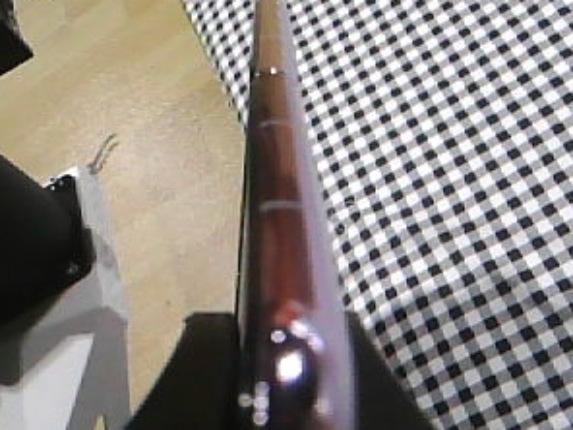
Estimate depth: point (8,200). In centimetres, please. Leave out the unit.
52.6
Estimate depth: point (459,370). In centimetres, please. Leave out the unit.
71.3
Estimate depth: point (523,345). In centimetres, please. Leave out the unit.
70.3
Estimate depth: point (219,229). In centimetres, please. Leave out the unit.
160.8
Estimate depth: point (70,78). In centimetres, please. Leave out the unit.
200.3
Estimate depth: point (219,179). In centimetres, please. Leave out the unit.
166.4
